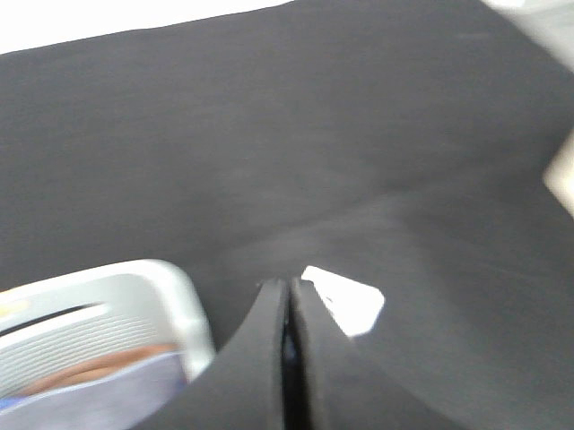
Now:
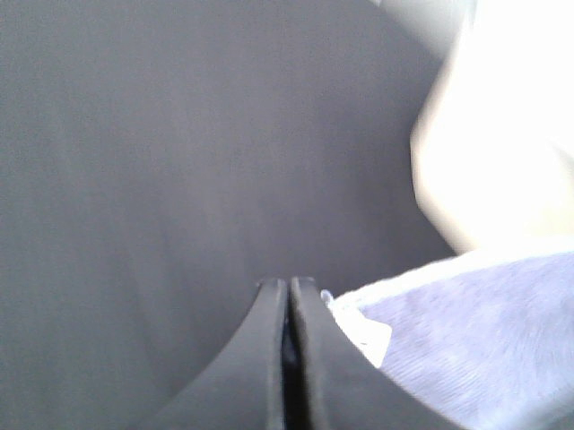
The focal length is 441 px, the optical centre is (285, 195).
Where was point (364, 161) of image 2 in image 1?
[498, 151]
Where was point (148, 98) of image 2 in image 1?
[317, 94]
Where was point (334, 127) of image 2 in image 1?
[470, 122]
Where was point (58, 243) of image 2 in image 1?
[267, 200]
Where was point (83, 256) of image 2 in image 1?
[286, 211]
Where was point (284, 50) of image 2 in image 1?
[423, 56]
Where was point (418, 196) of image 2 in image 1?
[547, 183]
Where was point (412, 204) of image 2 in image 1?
[542, 189]
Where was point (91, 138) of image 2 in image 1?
[279, 125]
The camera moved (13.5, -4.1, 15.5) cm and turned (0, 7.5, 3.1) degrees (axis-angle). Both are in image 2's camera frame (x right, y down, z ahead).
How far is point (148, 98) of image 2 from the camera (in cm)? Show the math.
In image 1: (317, 94)
Lens distortion: small
Without the rotation = (317, 94) rotated by (0, -7.5, -3.1) degrees = (254, 94)
Parallax in x = 254 - 148 = 106 px
Pixels from centre = 254 - 285 = -31 px
Depth = (focal length · move right - pixels from centre · move ahead) / parallax = (441 · 13.5 - (-31) · 15.5) / 106 = (5953.5 - (-480.5)) / 106 = 6434 / 106 = 60.7 cm
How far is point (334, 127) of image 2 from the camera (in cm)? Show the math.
In image 1: (470, 122)
Lens distortion: small
Without the rotation = (470, 122) rotated by (0, -7.5, -3.1) degrees = (401, 117)
Parallax in x = 401 - 334 = 67 px
Pixels from centre = 401 - 285 = 116 px
Depth = (focal length · move right - pixels from centre · move ahead) / parallax = (441 · 13.5 - 116 · 15.5) / 67 = (5953.5 - 1798) / 67 = 4155.5 / 67 = 62.0 cm
